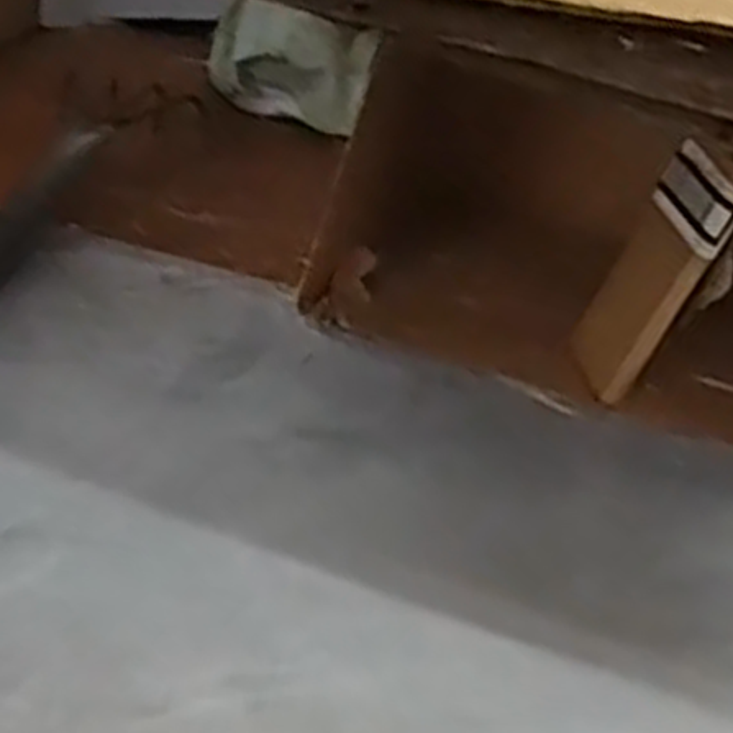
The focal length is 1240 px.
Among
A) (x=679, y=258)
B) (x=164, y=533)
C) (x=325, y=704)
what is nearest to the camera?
(x=325, y=704)

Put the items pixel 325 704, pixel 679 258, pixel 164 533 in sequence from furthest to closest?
pixel 679 258 > pixel 164 533 > pixel 325 704

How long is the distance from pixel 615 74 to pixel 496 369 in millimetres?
243

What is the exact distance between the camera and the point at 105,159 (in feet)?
2.857

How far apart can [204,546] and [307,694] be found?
92mm

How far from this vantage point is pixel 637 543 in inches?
25.21

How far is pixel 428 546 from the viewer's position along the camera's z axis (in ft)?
1.971

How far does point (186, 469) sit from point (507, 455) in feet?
0.565

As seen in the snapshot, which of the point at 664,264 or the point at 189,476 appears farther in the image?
the point at 664,264

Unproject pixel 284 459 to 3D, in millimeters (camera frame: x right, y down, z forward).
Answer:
(-43, 47, 637)

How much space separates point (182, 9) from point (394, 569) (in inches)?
28.81

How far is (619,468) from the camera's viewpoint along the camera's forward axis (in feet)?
2.259

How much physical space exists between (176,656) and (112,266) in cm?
30.5

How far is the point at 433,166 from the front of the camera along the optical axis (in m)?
0.822

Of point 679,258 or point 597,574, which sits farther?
point 679,258

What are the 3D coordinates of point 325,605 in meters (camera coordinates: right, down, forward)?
(-0.020, 0.105, 0.559)

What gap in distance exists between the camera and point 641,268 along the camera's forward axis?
71.3cm

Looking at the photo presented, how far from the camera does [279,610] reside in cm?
55.2

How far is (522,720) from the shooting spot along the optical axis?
0.528 metres

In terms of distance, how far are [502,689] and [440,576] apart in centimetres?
6.5

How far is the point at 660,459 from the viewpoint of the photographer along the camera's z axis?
0.698m

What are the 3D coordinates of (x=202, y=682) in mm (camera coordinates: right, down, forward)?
(-68, 130, 515)

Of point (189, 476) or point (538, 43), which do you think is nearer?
point (538, 43)
